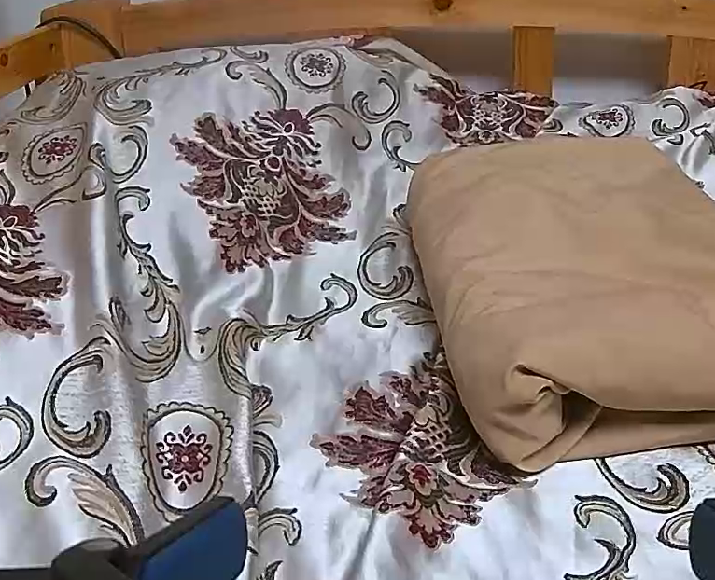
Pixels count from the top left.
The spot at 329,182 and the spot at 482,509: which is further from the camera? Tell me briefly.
It would be the spot at 329,182.
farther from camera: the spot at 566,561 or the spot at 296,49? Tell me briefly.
The spot at 296,49 is further.
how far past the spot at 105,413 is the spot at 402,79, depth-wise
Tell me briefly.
Something like 38.1 cm.
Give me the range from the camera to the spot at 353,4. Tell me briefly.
76.5 cm.
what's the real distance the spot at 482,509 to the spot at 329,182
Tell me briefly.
approx 37.8 cm
